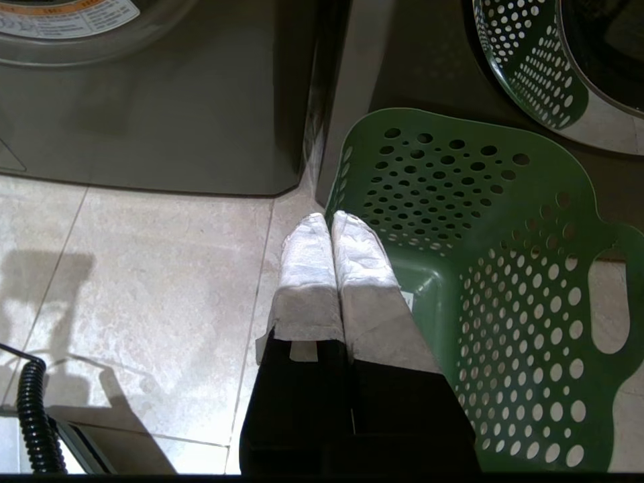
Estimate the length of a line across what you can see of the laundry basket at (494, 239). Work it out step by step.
Real size ≈ 35.4 cm
Edges: (416, 110), (613, 434)
Size in pixels = √((613 - 416)² + (434 - 110)²) = 379 px
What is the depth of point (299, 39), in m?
0.477
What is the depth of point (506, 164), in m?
0.512
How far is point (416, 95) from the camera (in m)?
0.472
